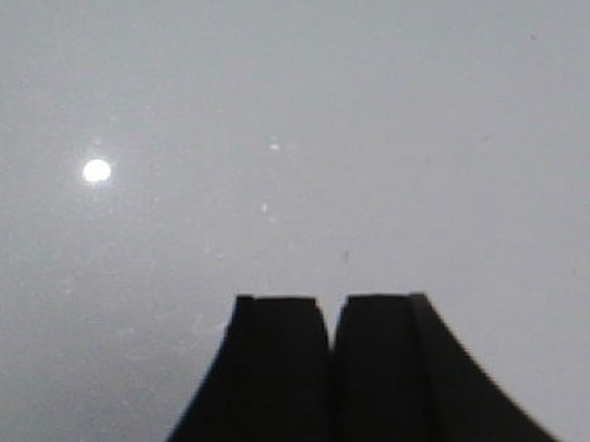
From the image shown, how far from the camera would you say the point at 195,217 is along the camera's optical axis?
353mm

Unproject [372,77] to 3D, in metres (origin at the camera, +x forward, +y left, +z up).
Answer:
(0.404, -0.042, 0.078)

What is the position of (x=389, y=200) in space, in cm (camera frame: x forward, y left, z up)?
(36.8, -4.6, 1.0)

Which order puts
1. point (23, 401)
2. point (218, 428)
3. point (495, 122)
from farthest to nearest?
point (495, 122)
point (23, 401)
point (218, 428)

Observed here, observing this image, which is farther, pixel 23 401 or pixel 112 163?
pixel 112 163

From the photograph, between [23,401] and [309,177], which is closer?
[23,401]

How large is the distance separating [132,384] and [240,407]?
0.775 ft

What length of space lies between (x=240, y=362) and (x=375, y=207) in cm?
27.0

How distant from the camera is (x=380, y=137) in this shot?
0.39m

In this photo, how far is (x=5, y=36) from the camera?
0.40m

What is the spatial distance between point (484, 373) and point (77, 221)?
0.28 meters

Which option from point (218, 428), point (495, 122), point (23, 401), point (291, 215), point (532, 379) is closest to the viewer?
point (218, 428)

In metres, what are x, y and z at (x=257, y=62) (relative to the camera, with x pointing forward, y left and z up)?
(0.402, 0.020, 0.085)

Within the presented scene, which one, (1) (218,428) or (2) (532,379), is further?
(2) (532,379)

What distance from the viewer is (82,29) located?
15.85 inches

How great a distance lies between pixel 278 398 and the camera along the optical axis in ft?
0.30

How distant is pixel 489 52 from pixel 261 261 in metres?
0.18

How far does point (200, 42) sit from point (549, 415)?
25.1 centimetres

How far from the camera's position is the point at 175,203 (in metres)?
0.36

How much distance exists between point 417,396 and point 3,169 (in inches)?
12.06

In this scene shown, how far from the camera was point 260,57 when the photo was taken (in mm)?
404

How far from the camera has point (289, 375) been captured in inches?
3.81

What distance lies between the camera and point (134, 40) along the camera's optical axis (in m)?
0.40
